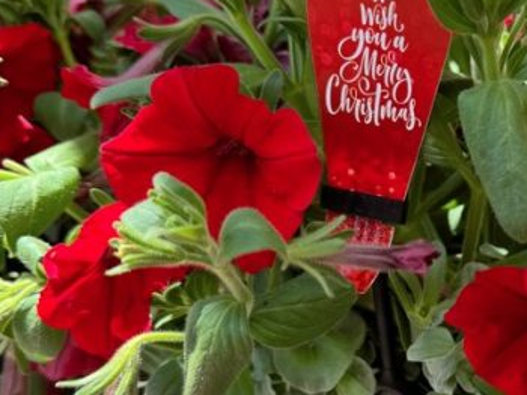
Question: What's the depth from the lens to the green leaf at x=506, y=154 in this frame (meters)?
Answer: 0.509 meters

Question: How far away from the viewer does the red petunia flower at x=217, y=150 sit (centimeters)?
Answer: 53.9 centimeters

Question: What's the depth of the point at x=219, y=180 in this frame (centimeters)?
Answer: 53.5 centimeters

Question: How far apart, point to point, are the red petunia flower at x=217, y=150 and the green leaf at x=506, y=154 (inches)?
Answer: 3.8 inches

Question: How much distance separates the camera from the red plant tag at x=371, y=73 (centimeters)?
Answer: 54.0 centimeters

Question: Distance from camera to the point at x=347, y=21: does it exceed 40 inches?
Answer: no

